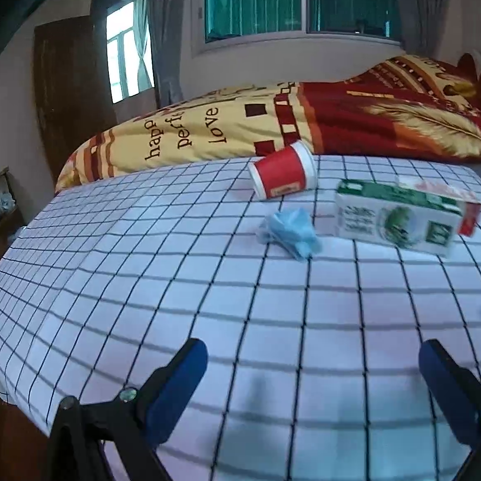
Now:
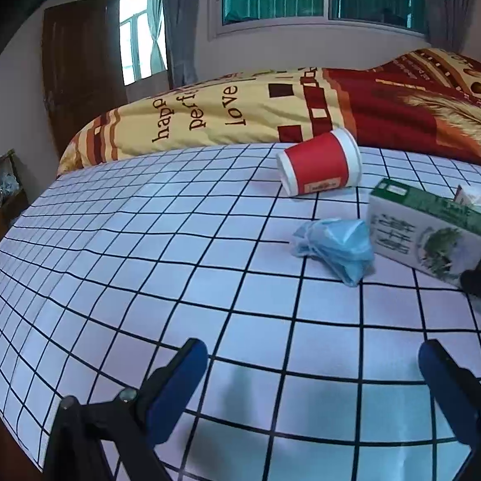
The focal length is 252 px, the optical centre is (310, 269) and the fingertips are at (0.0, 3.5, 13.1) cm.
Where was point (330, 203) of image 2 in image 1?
[292, 203]
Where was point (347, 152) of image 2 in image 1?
[303, 161]
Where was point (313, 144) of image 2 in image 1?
[276, 157]
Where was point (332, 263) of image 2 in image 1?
[285, 244]
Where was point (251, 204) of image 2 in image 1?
[229, 208]
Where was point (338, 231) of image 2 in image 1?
[283, 218]
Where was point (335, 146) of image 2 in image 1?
[293, 157]
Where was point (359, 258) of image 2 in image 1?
[304, 238]
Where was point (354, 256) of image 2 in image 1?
[300, 237]
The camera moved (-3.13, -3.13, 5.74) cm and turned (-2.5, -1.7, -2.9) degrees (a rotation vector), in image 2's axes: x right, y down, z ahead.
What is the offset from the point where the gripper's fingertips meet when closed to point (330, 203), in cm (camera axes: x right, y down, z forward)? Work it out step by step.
Same point in image 1: (292, 203)
Lens distortion: small
With the camera's turn undone = (292, 203) rotated by (2.5, 1.7, 2.9) degrees = (303, 191)
Disparity in x = 303 − 330 = -27 px
Pixels from centre = 303 − 310 = -7 px
Depth = (focal length × move right − pixels from centre × move ahead) / disparity = (252 × (-3.13) − (-7) × 5.74) / (-27) = (-788.76 − (-40.18)) / (-27) = -748.58 / (-27) = 27.7 cm
Right of the camera = (x − centre x) × depth / focal length = (330 − 310) × 27.7 / 252 = 2.2 cm
Down from the camera = (y − centre y) × depth / focal length = (203 − 269) × 27.7 / 252 = -7.3 cm
Offset = (right, down, depth) − fingertips = (2.2, -7.3, 27.7) − (0.0, 3.5, 13.1) = (2.2, -10.8, 14.6) cm
Between the fingers? no
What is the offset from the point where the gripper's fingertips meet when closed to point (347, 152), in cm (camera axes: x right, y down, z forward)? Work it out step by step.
Same point in image 1: (303, 161)
Lens distortion: too large to triangulate
Depth ≈ 24.3 cm
Right of the camera ≈ 3.9 cm
Down from the camera ≈ -12.3 cm
Offset = (right, down, depth) − fingertips = (3.9, -12.3, 24.3) − (0.0, 3.5, 13.1) = (3.9, -15.8, 11.2) cm
Between the fingers? no
